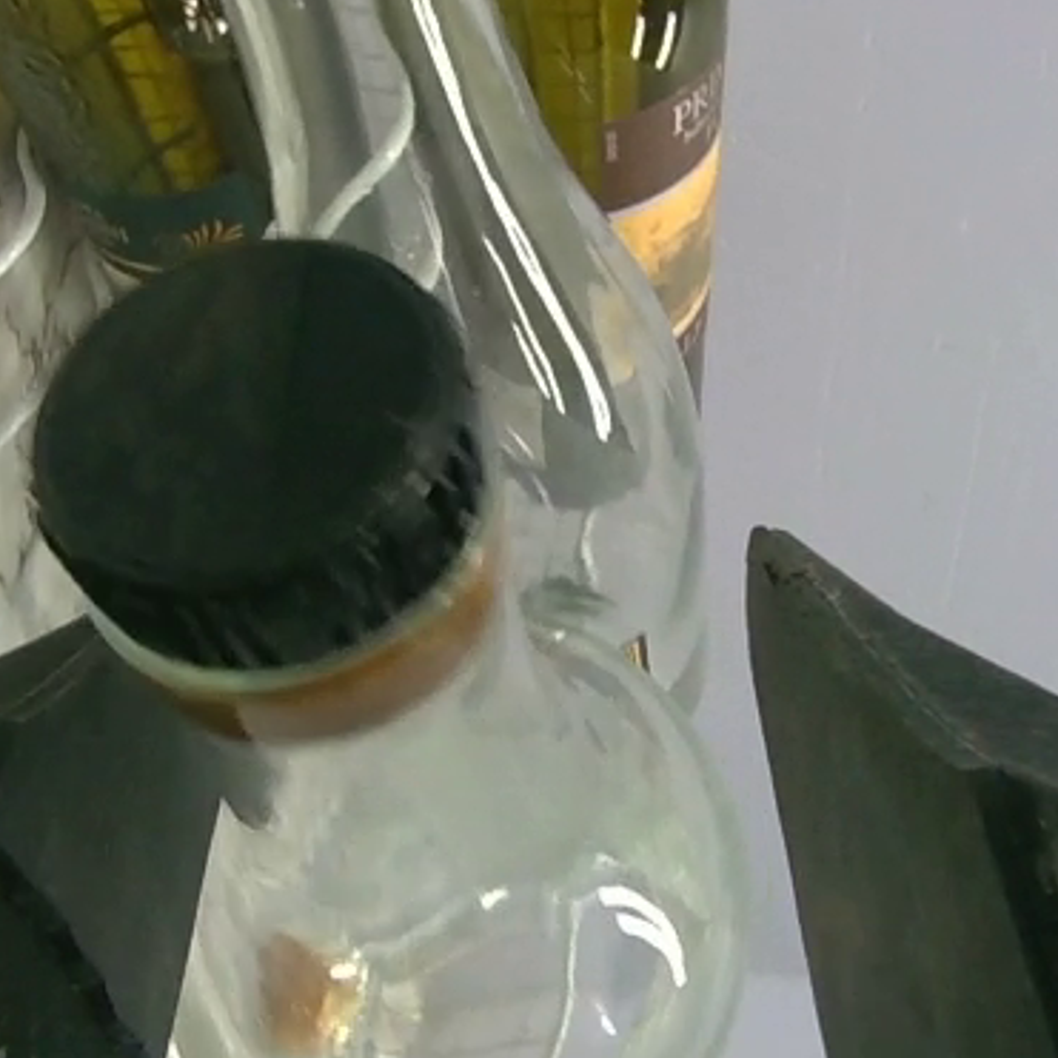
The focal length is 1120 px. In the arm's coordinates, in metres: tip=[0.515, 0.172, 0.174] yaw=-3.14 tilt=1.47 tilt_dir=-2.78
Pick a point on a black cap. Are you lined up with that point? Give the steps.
Black cap: at (258, 449)
Going straight down, the gripper lands: left of the image
Gap right in the image ≈ -0.063 m (measured in the arm's xy plane; from this camera angle, the point appears right of the landing spot)
Gap up in the image ≈ 0.054 m
Image right, in the arm's axes = (cos(yaw), sin(yaw)) = (cos(-3.14), sin(-3.14)) = (-1.000, -0.002)
Image up, in the arm's axes = (-sin(yaw), cos(yaw)) = (0.002, -1.000)
Move = gap right · image right + gap up · image up = -0.063 · (-1.000, -0.002) + 0.054 · (0.002, -1.000) = (0.063, -0.054) m
Target = tip + move = (0.515, 0.172) + (0.063, -0.054) = (0.578, 0.118) m
Length of the move = √(0.063² + (-0.054)²) = 0.083 m
Lined up (within 0.02 m)? 0.083 ≥ 0.02, so no
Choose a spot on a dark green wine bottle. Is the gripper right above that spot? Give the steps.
Dark green wine bottle: at (92, 7)
Going straight down, the gripper lands: left of the image
Gap right in the image ≈ 0.112 m
Gap up in the image ≈ 0.051 m
Image right, in the arm's axes = (cos(yaw), sin(yaw)) = (cos(-3.14), sin(-3.14)) = (-1.000, -0.002)
Image up, in the arm's axes = (-sin(yaw), cos(yaw)) = (0.002, -1.000)
Move = gap right · image right + gap up · image up = 0.112 · (-1.000, -0.002) + 0.051 · (0.002, -1.000) = (-0.112, -0.051) m
Target = tip + move = (0.515, 0.172) + (-0.112, -0.051) = (0.403, 0.121) m
Length of the move = √((-0.112)² + (-0.051)²) = 0.123 m
Lined up (within 0.02 m)? 0.123 ≥ 0.02, so no
